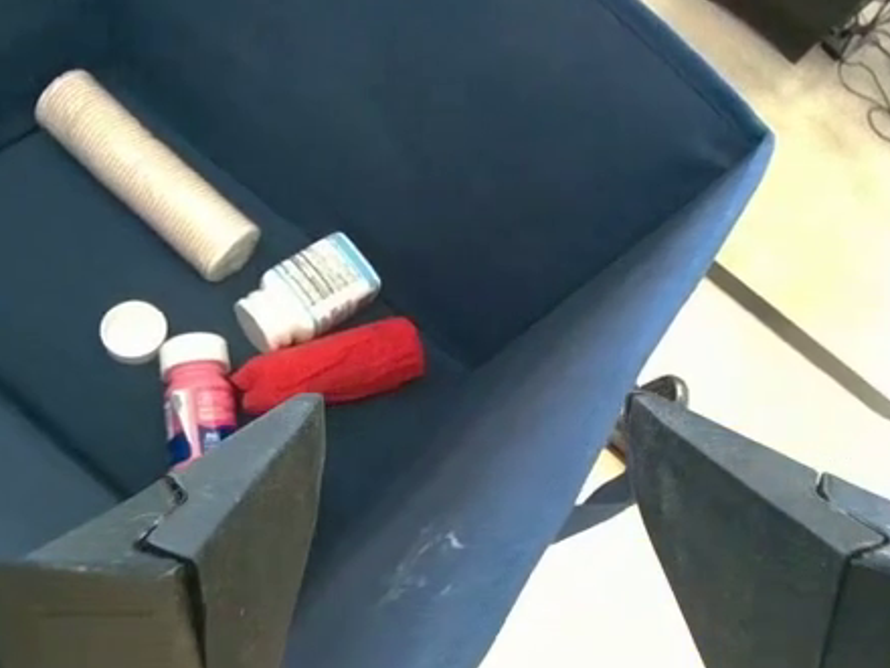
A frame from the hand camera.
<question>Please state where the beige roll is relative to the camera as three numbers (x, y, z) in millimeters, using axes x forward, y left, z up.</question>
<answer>(402, 154, 74)</answer>
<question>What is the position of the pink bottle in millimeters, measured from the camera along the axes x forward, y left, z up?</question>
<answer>(370, 132, -17)</answer>
